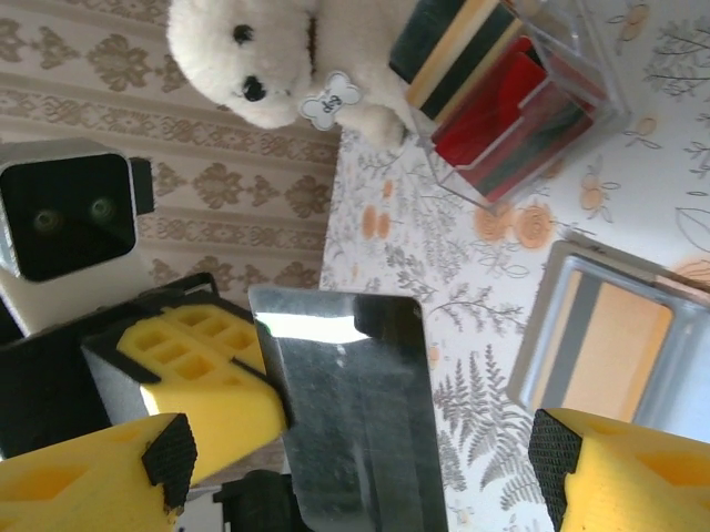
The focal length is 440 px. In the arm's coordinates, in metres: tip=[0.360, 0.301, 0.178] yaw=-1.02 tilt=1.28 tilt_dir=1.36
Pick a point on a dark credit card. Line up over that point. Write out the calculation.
Dark credit card: pixel (355, 421)
Where the gripper would land: (425, 427)
Gap right in the image ≈ -0.021 m
Gap up in the image ≈ 0.001 m
Image right, in the arm's axes = (cos(yaw), sin(yaw)) = (cos(-1.02), sin(-1.02)) = (0.523, -0.852)
Image up, in the arm's axes = (-sin(yaw), cos(yaw)) = (0.852, 0.523)
Move = gap right · image right + gap up · image up = -0.021 · (0.523, -0.852) + 0.001 · (0.852, 0.523) = (-0.010, 0.018) m
Goal = tip + move = (0.360, 0.301) + (-0.010, 0.018) = (0.350, 0.319) m
Distance to move = √((-0.010)² + 0.018²) = 0.021 m
Already lined up (within 0.02 m)? 0.021 ≥ 0.02, so no
